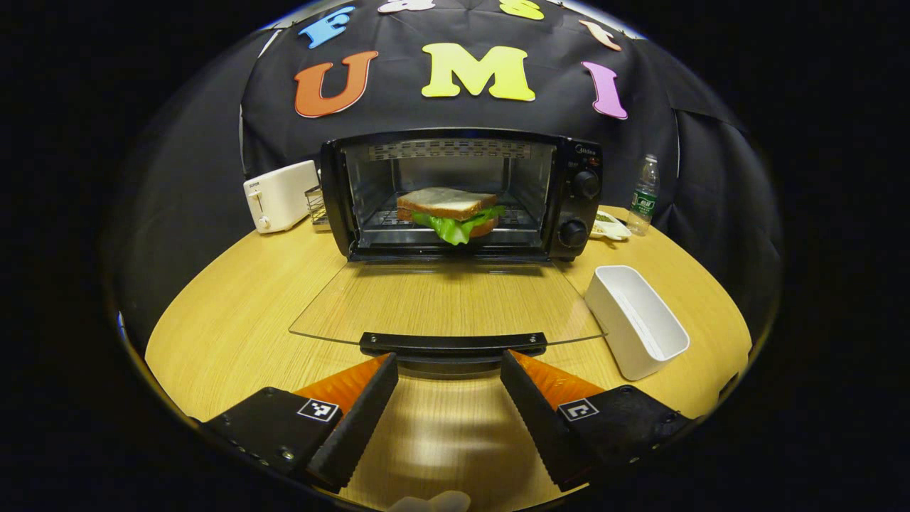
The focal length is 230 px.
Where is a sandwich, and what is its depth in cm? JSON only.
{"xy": [459, 212], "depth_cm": 24.8}
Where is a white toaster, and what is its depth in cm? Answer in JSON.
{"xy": [276, 189], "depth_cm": 35.4}
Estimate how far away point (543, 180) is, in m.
0.25
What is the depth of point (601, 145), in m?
0.52
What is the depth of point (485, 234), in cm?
28.2
